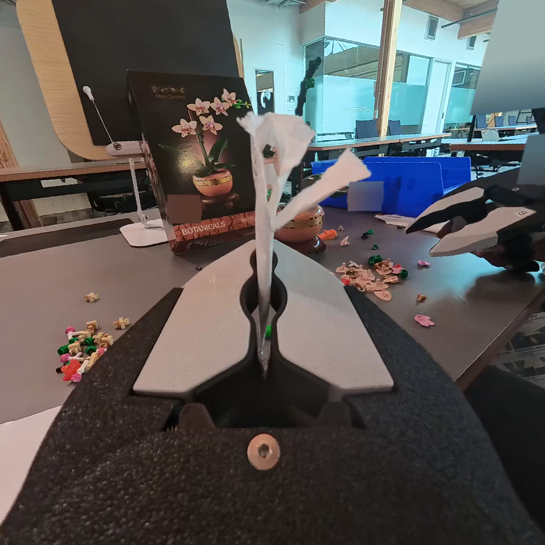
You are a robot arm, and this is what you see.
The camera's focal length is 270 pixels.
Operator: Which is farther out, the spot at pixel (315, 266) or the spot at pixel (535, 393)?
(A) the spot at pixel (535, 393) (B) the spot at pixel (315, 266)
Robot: A
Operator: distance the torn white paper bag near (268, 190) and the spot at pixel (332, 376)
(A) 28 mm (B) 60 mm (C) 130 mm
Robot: B
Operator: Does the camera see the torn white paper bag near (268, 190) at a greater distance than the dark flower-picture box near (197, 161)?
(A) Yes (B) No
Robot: B
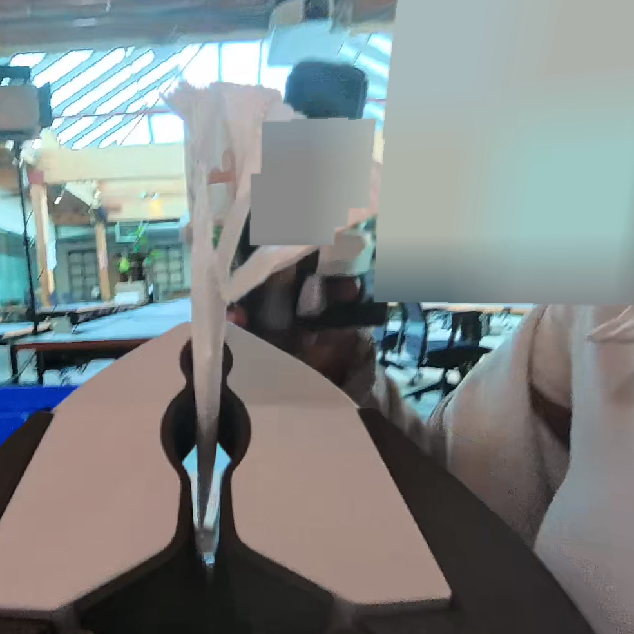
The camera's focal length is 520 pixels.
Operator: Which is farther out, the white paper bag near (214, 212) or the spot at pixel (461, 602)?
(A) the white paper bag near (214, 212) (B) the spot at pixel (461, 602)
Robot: A
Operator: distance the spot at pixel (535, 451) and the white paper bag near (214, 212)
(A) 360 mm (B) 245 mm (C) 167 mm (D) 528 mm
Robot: A
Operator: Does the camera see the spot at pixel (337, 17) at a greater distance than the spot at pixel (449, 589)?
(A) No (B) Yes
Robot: B
